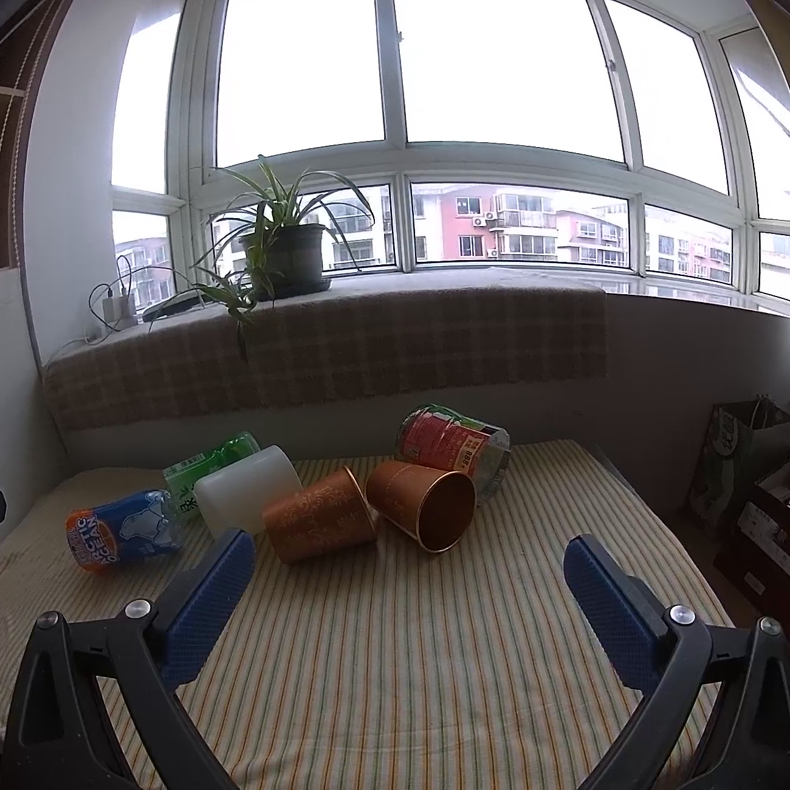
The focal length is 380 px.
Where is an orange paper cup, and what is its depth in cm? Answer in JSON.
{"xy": [327, 516], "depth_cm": 28.9}
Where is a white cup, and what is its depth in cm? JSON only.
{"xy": [233, 494], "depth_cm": 30.4}
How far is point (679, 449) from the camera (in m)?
0.571
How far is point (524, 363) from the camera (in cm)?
48.2
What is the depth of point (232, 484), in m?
0.309
